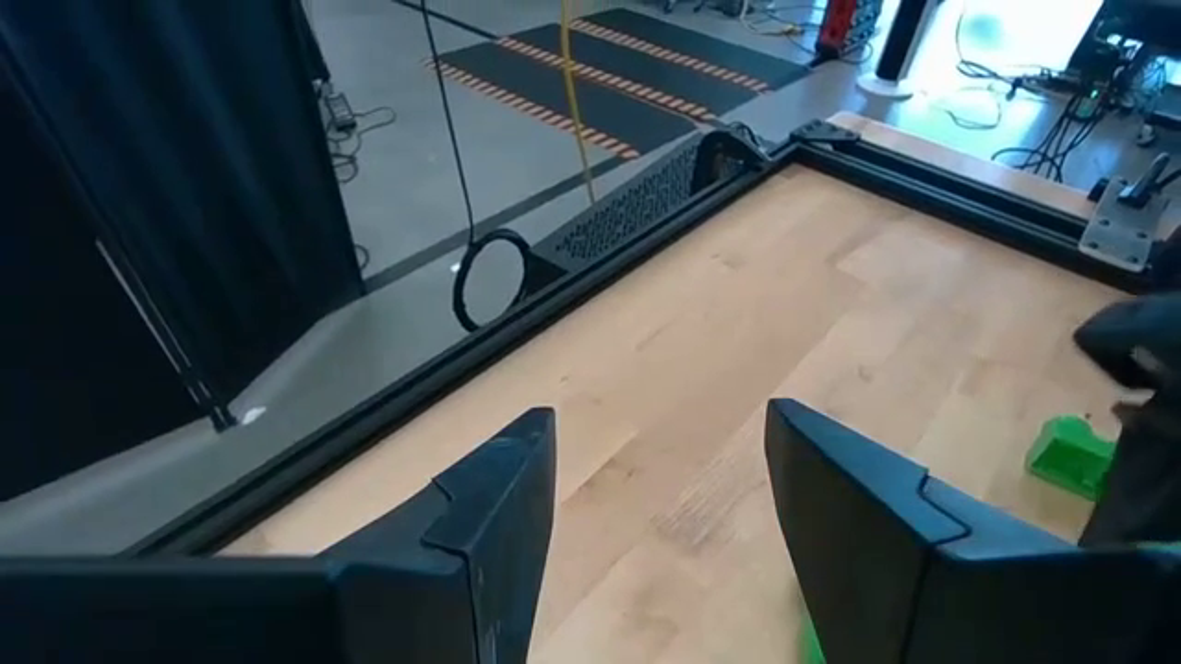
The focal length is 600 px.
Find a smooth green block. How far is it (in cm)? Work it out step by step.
Position in the image: (1067, 460)
Endpoints: (1058, 486), (1085, 421)
Size in the image = sqrt((1085 - 1058)^2 + (486 - 421)^2) = 70 px
Actual size: about 4.4 cm
Distance from the camera = focal length * actual size / size in the image = 600 * 4.4 / 70 = 37.7 cm
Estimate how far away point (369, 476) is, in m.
0.36
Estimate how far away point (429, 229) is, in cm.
206.6
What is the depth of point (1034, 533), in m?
0.06
